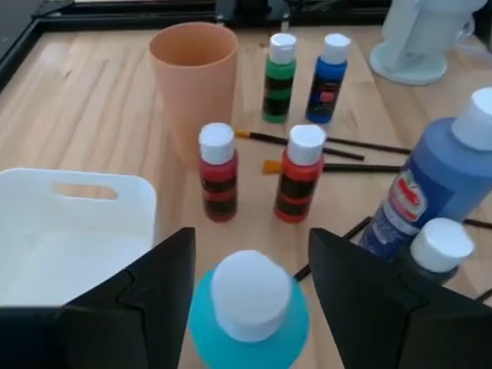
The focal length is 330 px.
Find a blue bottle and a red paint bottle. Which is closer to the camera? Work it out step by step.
Blue bottle: at (461, 162), depth ~ 18.3 cm
Red paint bottle: at (217, 163), depth ~ 26.1 cm
Comparison: 18.3 < 26.1
Closer: blue bottle
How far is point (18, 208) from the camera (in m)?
0.28
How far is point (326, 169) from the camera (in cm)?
36.0
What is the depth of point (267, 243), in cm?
30.7
